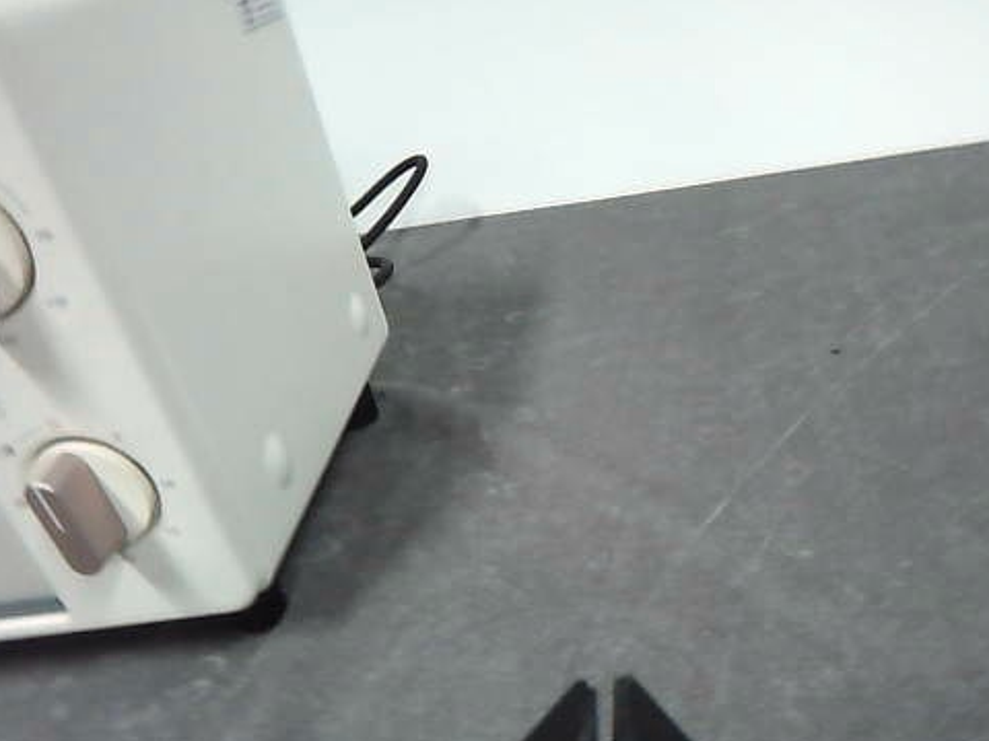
[request] Tell me the up/down offset of the oven seen at (130, 305) relative to the end effector's line of sight in the wrist image. Report lengths in centimetres. Just the number. Count up as positive.
[reply] 2.8
[request] Report the depth value at the oven seen at (130, 305). Report lengths in centimetres. Just the number.
[reply] 24.7
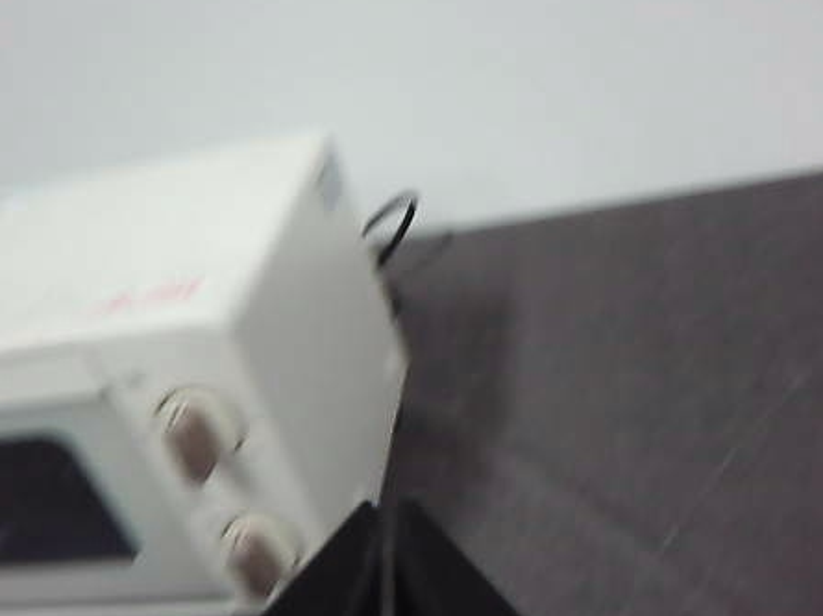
[request] Report the depth value at the oven seen at (93, 387). Report lengths in centimetres. Just the number.
[reply] 33.8
